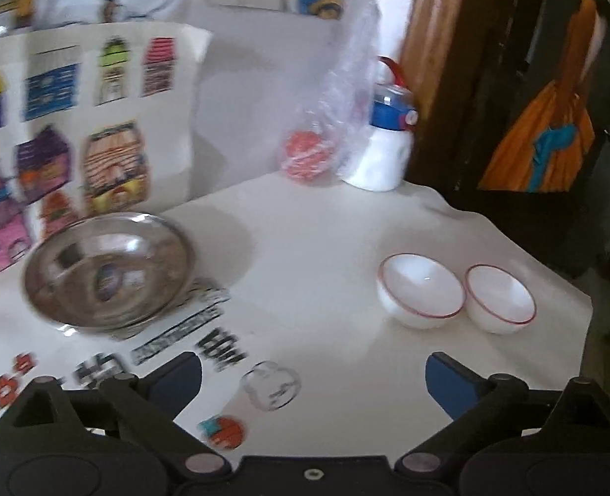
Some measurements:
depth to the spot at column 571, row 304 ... 40.3cm
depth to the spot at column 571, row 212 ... 123.4cm
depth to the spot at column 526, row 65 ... 65.9cm
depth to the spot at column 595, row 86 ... 80.5cm
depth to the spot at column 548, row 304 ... 39.5cm
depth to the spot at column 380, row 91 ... 47.4cm
